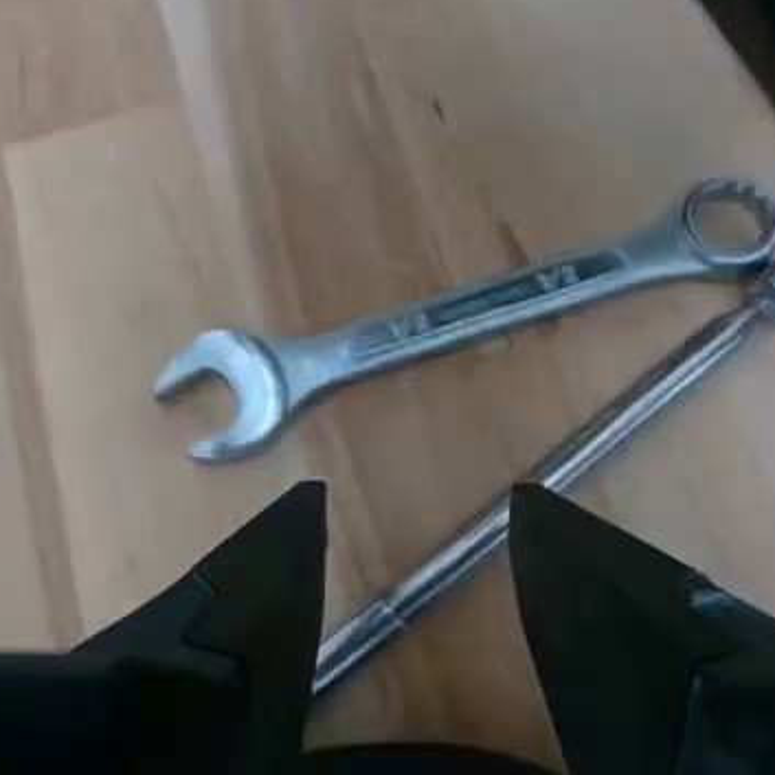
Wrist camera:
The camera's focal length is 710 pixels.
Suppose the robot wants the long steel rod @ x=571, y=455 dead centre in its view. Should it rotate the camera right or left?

Right

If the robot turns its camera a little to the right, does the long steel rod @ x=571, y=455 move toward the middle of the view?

Yes

